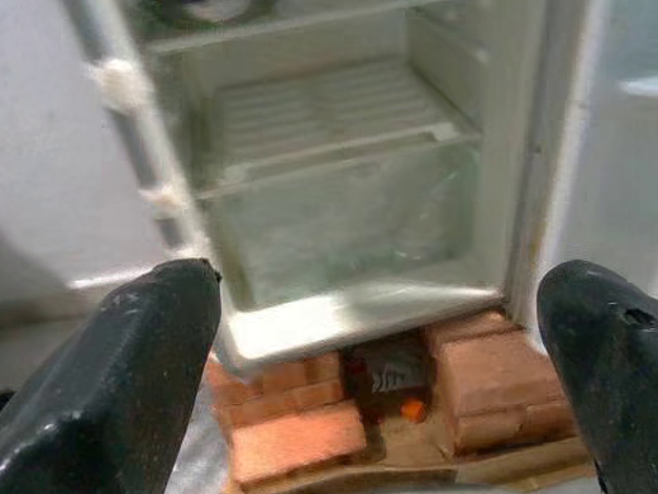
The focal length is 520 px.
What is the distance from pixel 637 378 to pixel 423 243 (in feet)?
2.387

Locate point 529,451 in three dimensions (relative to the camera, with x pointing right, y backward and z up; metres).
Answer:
(0.304, -0.748, -0.310)

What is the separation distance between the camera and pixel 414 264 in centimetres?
80.2

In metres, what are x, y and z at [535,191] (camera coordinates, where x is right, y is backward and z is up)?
(0.248, -0.602, 0.066)

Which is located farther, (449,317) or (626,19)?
(449,317)

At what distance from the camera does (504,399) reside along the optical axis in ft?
2.337

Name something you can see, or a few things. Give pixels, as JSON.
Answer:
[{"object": "clear drawer", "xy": [344, 218]}]

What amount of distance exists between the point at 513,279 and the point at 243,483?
1.648ft

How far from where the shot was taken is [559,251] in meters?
0.519

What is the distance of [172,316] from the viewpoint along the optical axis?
76mm

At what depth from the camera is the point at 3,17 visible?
81.4cm

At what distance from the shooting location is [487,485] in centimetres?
77.2

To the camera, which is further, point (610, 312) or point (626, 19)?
point (626, 19)

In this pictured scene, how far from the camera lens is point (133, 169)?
0.501 meters

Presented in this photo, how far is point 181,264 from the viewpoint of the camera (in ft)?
0.309

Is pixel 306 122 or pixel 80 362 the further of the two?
pixel 306 122

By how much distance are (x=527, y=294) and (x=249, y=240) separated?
15.56 inches

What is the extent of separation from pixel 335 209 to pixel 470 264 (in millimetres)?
242
